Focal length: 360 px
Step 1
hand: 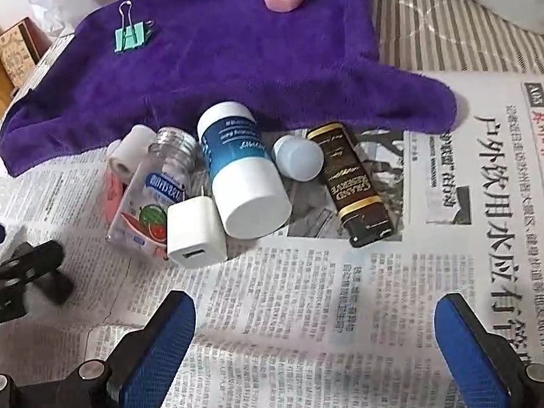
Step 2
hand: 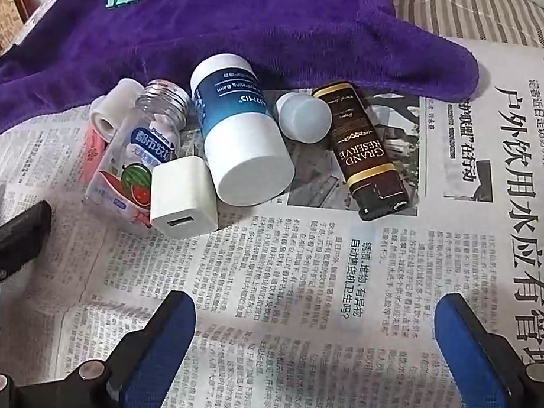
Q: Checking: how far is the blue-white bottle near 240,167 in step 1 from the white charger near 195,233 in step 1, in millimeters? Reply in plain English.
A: It comes to 40 mm.
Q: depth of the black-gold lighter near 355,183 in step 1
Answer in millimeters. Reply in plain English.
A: It's 188 mm away.
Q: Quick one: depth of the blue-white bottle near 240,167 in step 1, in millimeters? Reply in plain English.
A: About 177 mm.
